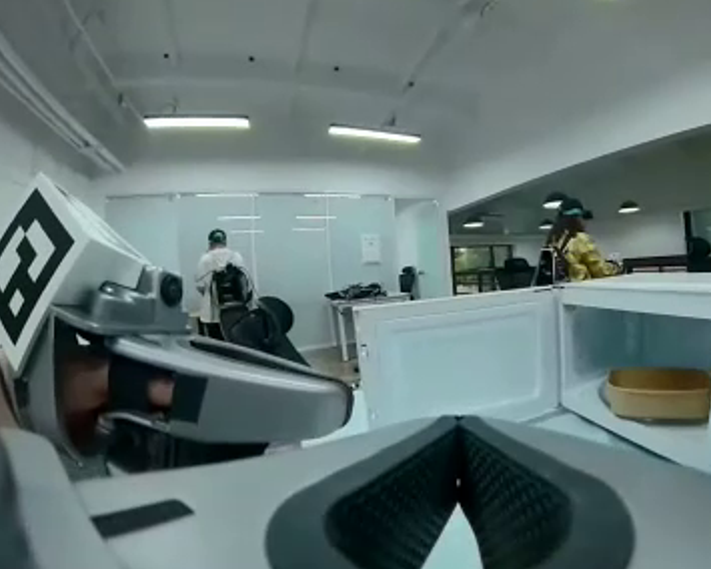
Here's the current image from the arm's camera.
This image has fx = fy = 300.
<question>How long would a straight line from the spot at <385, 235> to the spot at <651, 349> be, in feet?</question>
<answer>15.1 feet</answer>
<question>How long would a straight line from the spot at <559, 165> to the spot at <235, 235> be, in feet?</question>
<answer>14.6 feet</answer>
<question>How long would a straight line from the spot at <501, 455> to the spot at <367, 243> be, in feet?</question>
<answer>15.9 feet</answer>
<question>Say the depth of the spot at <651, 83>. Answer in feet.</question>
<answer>5.0 feet</answer>
